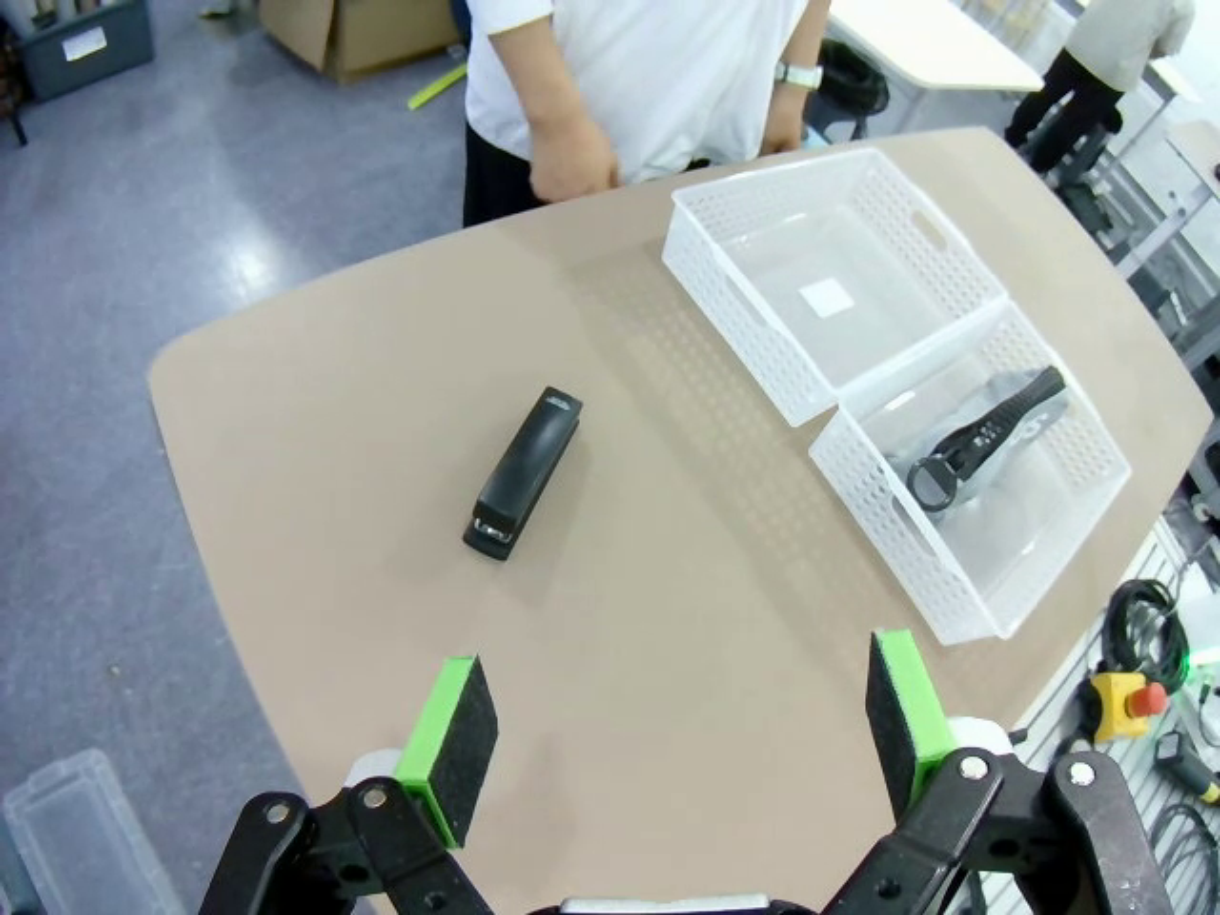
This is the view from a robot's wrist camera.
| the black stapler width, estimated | 0.032 metres |
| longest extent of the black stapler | 0.119 metres |
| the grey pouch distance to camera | 0.481 metres |
